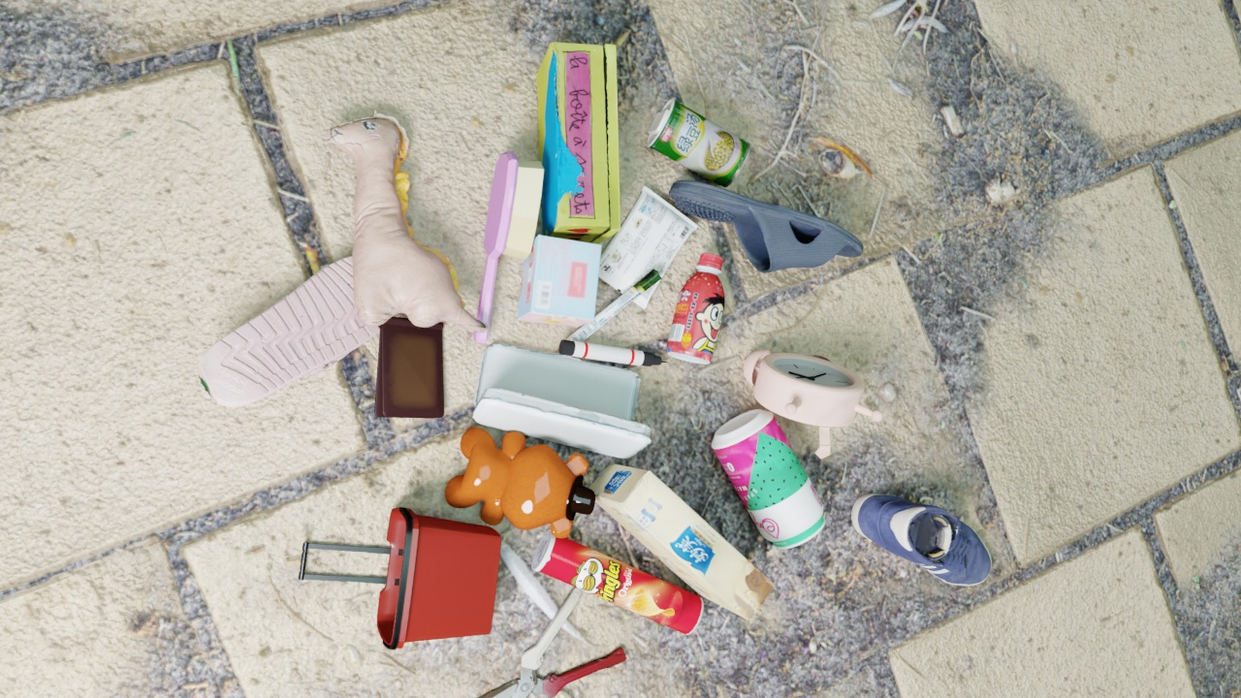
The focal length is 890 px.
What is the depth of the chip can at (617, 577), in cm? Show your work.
Edge pixels: (536, 548), (700, 617)
Real span parallel to the image plane ≈ 21.8 cm
Span in pixels = √((700 − 536)² + (617 − 548)²) = 178 px
Depth = focal length × real span ÷ span in pixels = 890 × 21.8 ÷ 178 = 109.0 cm
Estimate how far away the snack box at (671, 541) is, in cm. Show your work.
Edge pixels: (603, 470), (759, 610)
Real span parallel to the image plane ≈ 25.0 cm
Span in pixels = √((759 − 603)² + (610 − 470)²) = 210 px
Depth = focal length × real span ÷ span in pixels = 890 × 25.0 ÷ 210 = 106.0 cm
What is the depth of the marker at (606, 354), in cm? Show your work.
Edge pixels: (559, 345), (666, 361)
Real span parallel to the image plane ≈ 13.6 cm
Span in pixels = √((666 − 559)² + (361 − 345)²) = 108 px
Depth = focal length × real span ÷ span in pixels = 890 × 13.6 ÷ 108 = 112.1 cm
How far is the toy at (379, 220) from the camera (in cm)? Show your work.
Edge pixels: (338, 124), (424, 327)
Real span parallel to the image plane ≈ 25.6 cm
Span in pixels = √((424 − 338)² + (327 − 124)²) = 220 px
Depth = focal length × real span ÷ span in pixels = 890 × 25.6 ÷ 220 = 103.6 cm
